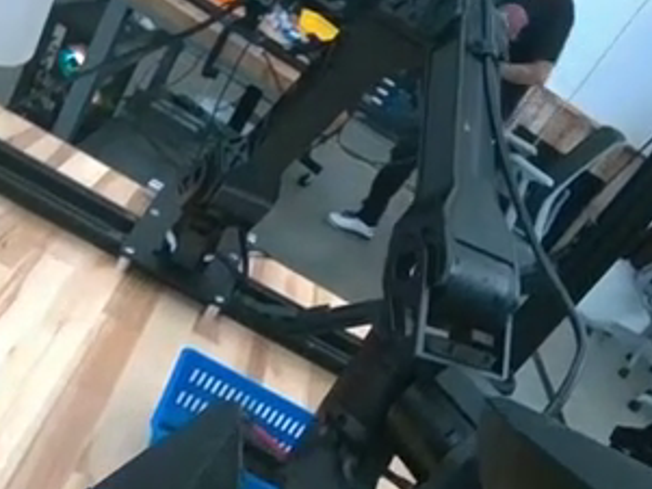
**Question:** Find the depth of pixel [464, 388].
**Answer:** 385 millimeters

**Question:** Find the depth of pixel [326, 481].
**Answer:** 411 millimeters

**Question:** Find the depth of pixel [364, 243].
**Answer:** 3801 millimeters

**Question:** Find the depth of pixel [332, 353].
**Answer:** 807 millimeters

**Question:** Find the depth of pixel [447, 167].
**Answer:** 436 millimeters

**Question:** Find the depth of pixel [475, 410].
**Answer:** 373 millimeters

